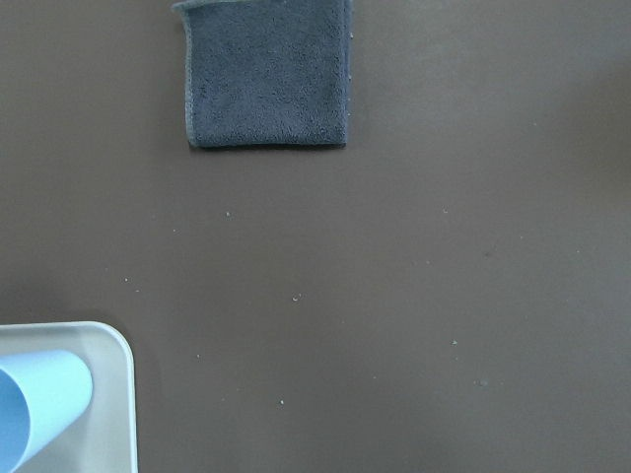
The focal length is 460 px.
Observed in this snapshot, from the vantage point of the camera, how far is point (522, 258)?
33.3cm

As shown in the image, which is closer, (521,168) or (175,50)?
(521,168)

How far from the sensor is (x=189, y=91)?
1.144 ft

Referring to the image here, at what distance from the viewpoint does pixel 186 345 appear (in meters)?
0.35

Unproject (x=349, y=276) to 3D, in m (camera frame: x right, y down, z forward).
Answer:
(0.025, 0.031, 0.343)

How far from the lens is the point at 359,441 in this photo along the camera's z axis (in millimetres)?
336

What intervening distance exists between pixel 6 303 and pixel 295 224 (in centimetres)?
24.3

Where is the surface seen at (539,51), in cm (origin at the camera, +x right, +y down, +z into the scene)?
(16.6, -13.7, 33.9)

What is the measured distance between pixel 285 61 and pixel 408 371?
0.821 ft

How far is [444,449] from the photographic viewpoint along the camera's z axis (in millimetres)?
331

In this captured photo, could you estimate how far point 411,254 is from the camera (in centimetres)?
34.0

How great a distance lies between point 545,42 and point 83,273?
0.40m

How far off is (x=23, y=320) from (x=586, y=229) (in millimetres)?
439

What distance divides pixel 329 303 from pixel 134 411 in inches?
6.80

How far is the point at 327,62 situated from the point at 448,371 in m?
0.24

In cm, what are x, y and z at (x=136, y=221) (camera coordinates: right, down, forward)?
(-14.2, -1.1, 36.0)

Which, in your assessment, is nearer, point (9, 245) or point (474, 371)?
point (474, 371)

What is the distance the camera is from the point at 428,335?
33.6cm

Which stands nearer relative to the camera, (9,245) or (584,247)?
(584,247)

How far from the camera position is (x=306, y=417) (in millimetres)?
341

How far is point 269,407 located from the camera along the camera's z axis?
34.4cm
